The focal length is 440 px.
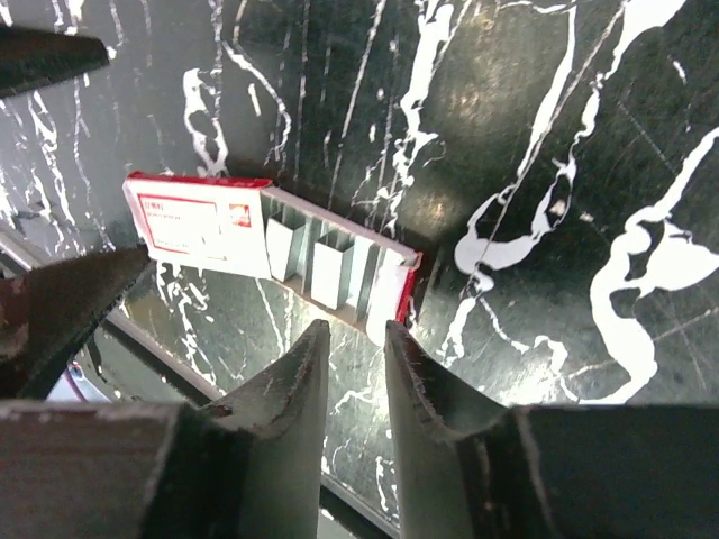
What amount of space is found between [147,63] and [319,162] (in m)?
0.097

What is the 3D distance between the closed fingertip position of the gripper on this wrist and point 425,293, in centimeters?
2.7

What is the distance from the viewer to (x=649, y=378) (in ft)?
0.401

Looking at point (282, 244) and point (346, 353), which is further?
point (346, 353)

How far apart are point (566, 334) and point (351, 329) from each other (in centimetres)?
8.7

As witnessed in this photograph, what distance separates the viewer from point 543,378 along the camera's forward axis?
0.469 ft

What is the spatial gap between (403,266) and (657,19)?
0.090 meters

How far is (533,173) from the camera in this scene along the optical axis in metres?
0.116

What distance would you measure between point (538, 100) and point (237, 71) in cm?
10.8

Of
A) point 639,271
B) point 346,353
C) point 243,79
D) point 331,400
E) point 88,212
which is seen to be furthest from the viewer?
point 88,212

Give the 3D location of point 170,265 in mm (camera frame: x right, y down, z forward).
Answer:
(-113, -5, 256)

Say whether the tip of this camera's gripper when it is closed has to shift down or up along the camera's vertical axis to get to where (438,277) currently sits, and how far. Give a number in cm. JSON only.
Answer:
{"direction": "up", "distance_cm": 1.8}

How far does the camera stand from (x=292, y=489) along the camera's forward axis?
7.3cm

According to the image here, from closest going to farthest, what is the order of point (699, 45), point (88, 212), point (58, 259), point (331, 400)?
point (699, 45) → point (331, 400) → point (88, 212) → point (58, 259)

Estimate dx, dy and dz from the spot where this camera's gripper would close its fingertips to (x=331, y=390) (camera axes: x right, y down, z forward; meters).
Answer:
(-0.014, 0.038, 0.068)

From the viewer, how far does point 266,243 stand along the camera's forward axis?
17.7cm

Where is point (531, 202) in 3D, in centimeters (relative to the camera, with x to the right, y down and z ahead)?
(4.6, -2.0, 12.0)

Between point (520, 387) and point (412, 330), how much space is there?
43 millimetres

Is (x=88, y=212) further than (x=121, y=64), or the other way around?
(x=88, y=212)

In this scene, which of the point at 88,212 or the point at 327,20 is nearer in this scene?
the point at 327,20

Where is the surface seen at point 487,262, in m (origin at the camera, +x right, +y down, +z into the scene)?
(0.038, -0.004, 0.136)

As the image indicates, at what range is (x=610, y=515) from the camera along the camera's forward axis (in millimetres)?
29

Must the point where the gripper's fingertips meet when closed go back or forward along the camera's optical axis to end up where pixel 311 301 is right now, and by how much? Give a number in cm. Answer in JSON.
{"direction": "forward", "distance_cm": 3.0}

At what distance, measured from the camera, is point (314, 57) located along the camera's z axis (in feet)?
0.455

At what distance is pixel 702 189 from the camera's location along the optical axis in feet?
0.316

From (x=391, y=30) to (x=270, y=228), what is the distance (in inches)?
3.32

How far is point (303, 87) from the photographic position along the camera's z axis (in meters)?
0.146
